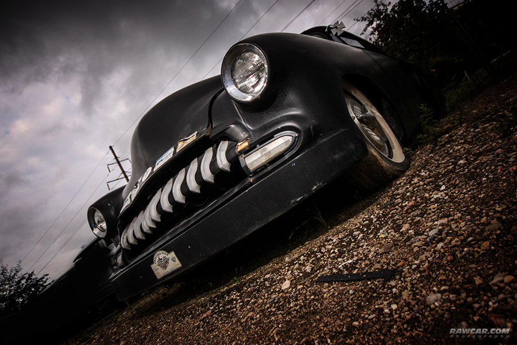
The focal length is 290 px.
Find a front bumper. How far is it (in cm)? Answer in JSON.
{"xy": [246, 210], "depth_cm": 142.3}
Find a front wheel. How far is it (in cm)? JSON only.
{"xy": [376, 140], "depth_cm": 185.6}
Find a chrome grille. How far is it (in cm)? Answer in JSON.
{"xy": [178, 195], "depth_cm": 163.3}
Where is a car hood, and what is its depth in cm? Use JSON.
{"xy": [170, 125], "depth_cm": 206.0}
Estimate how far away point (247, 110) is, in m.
1.60
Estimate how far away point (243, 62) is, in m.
1.57
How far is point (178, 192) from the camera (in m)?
1.64
